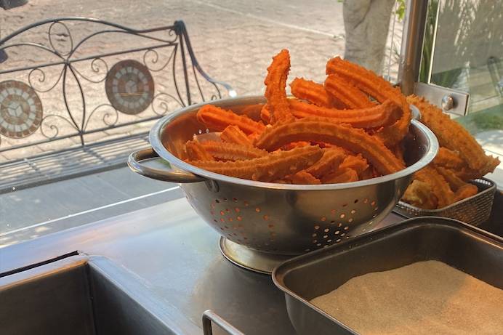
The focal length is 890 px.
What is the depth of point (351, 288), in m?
0.854
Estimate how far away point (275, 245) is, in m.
0.899
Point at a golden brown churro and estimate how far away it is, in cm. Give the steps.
Position in the image: (266, 165)
Edge pixels: (192, 163), (320, 158)
Size in the image = sqrt((320 - 192)**2 + (163 - 158)**2) = 128 px
True size ~ 12.3 cm
Distance = focal length * true size / size in the image = 890 * 12.3 / 128 = 85.5 cm
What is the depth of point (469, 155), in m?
1.015
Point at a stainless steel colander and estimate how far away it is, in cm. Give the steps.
Position in the image: (276, 206)
Edge pixels: (130, 166), (392, 208)
Size in the image = sqrt((392 - 130)**2 + (208 - 166)**2) = 265 px
True size ~ 26.1 cm
Distance = focal length * true size / size in the image = 890 * 26.1 / 265 = 87.7 cm
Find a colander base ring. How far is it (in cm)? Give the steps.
Position in the image: (251, 257)
Edge pixels: (220, 248), (294, 256)
Size in the image = sqrt((294 - 220)**2 + (256 - 248)**2) = 74 px
True size ~ 7.9 cm
Distance = focal length * true size / size in the image = 890 * 7.9 / 74 = 95.0 cm
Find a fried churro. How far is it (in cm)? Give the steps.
Position in the image: (332, 137)
Edge pixels: (265, 130), (403, 166)
Size in the image = sqrt((403 - 265)**2 + (166 - 130)**2) = 143 px
True size ~ 14.3 cm
Distance = focal length * true size / size in the image = 890 * 14.3 / 143 = 89.0 cm
